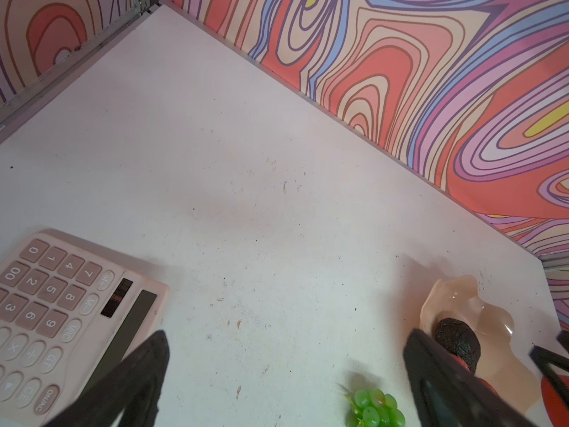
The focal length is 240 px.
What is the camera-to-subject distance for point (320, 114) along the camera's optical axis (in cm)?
50.0

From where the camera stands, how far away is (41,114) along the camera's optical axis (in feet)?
0.913

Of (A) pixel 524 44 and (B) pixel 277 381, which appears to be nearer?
(B) pixel 277 381

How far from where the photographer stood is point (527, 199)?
602 mm

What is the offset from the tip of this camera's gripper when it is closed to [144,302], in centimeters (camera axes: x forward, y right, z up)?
(13.5, -13.3, -3.0)

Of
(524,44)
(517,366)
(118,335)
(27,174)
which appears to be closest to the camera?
(118,335)

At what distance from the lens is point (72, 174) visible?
0.271 meters

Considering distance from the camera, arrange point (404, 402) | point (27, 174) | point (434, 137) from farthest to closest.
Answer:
point (434, 137) → point (404, 402) → point (27, 174)

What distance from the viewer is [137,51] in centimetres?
36.6

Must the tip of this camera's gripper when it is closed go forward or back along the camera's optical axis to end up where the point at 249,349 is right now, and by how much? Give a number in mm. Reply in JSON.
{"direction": "forward", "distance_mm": 194}

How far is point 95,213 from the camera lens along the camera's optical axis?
26.8 cm

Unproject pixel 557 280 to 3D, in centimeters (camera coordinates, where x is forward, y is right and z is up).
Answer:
(71.1, 81.6, -18.7)

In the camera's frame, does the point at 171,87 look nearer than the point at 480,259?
Yes

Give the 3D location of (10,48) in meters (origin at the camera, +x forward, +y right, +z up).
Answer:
(0.286, -0.330, 0.185)

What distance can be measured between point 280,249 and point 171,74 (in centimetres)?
31.1

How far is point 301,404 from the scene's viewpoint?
29.1 cm

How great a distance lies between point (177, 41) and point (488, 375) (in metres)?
0.763

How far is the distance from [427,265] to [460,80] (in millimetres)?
335

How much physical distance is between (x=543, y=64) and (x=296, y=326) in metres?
0.562

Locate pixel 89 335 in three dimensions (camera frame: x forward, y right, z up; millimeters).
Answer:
(214, -173, -101)

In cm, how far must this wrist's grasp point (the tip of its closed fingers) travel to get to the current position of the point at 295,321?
24.7

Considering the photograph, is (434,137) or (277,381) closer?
(277,381)

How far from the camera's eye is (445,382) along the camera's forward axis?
0.069 m

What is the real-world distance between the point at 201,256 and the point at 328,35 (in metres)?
0.424

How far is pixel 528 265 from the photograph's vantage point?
66.3cm

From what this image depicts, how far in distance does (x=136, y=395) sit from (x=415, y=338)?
0.099 m

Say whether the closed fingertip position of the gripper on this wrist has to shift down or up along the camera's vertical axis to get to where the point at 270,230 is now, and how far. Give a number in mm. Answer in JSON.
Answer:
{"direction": "up", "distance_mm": 26}
